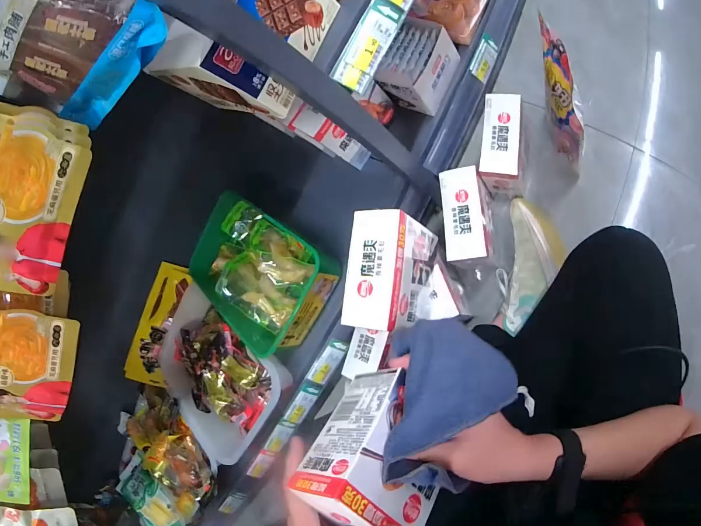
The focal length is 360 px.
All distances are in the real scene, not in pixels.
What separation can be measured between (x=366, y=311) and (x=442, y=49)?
43.1 centimetres

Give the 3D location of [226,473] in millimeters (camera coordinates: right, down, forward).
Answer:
(-267, 493, 690)

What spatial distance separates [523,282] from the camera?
50.8 centimetres

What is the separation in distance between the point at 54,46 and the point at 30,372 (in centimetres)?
35.9

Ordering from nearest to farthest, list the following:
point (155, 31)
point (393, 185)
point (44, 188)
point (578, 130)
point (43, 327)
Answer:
point (155, 31) → point (44, 188) → point (43, 327) → point (578, 130) → point (393, 185)

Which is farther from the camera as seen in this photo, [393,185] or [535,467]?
[393,185]

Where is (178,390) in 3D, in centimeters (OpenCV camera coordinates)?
(-38.0, 29.6, 71.1)

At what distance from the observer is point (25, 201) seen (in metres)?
0.222

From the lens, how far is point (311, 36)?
34.6 cm

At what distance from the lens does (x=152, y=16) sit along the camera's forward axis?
194 mm

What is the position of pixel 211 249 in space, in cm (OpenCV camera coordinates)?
(-28.7, -2.7, 70.5)

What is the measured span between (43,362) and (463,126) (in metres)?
0.737

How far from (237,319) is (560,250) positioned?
1.965ft

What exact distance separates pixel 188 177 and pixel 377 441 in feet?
1.889

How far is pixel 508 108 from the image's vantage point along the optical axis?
1.579 ft

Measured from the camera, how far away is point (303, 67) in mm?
299

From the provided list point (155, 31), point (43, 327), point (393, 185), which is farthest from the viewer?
point (393, 185)

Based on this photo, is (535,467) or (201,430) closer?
(535,467)

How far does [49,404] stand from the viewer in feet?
1.061

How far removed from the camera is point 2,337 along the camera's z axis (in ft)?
0.810

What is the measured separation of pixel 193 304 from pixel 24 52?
0.640 meters

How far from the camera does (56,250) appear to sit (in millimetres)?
269

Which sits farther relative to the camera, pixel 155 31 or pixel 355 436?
pixel 355 436
